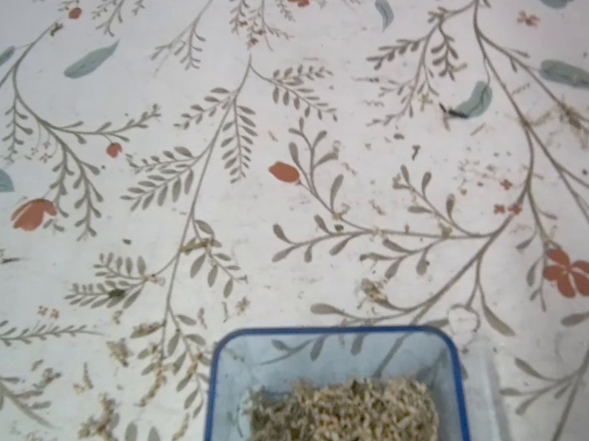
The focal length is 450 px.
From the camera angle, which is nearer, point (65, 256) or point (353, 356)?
point (353, 356)

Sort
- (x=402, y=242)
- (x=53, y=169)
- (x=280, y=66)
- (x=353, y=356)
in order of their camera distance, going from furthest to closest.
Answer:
(x=280, y=66) > (x=53, y=169) > (x=402, y=242) > (x=353, y=356)

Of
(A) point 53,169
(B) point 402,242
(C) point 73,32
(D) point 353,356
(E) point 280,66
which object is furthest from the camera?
(C) point 73,32

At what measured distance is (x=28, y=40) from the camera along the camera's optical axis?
0.687 ft

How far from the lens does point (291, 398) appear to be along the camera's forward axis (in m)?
0.109

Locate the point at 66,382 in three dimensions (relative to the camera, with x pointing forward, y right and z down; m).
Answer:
(0.119, -0.058, 0.039)

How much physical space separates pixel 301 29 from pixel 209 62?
0.042 m

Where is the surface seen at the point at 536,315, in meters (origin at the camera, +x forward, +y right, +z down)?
(0.119, 0.068, 0.025)

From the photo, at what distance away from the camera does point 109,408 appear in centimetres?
11.3

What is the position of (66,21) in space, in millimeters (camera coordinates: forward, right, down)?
(216, -96, -78)

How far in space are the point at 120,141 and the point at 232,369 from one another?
9.4 centimetres

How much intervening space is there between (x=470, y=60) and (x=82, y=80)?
15.4 centimetres

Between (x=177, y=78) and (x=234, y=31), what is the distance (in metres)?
0.035

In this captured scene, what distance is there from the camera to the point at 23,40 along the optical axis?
21.0 centimetres

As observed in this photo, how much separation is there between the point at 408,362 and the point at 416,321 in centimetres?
1.3

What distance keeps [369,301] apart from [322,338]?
0.019 m

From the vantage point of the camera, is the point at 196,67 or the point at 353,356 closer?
the point at 353,356

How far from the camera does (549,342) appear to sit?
114 millimetres

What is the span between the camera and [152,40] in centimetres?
20.5

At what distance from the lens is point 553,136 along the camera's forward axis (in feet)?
0.521

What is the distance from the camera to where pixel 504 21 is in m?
0.202

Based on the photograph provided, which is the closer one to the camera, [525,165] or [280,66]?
[525,165]

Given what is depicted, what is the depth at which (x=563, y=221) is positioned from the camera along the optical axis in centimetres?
13.7
